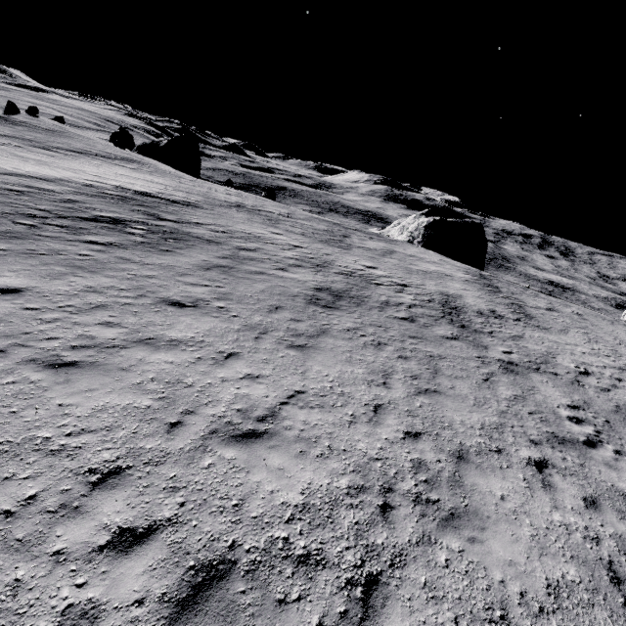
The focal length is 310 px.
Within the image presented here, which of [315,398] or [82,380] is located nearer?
[82,380]

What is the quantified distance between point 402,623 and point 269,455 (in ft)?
9.89

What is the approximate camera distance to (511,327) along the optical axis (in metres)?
18.5

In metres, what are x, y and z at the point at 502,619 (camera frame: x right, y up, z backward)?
(2.66, -4.32, -4.41)

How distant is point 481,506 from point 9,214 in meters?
19.4

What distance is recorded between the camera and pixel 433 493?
6.09m

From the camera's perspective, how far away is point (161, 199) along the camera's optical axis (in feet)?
80.1

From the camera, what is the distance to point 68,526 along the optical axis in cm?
405

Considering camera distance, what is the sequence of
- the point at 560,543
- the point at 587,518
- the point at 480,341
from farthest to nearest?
the point at 480,341, the point at 587,518, the point at 560,543

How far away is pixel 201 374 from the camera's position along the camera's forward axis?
24.6ft

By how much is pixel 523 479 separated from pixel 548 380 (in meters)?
7.63

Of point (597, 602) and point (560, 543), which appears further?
point (560, 543)

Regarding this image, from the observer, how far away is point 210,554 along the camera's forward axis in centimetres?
419

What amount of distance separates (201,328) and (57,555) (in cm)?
614

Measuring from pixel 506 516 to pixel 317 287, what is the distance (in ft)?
38.2

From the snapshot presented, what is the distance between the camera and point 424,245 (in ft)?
139

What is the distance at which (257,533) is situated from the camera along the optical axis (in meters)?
4.58

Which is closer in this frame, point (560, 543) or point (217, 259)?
point (560, 543)

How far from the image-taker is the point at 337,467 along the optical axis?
606cm

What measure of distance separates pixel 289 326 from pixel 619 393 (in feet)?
47.9

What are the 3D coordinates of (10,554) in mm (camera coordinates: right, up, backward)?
(-3538, -2818, -3658)

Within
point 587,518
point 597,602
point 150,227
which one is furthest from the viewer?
point 150,227

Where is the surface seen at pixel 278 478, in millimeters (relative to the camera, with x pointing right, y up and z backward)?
(-608, -2905, -5484)
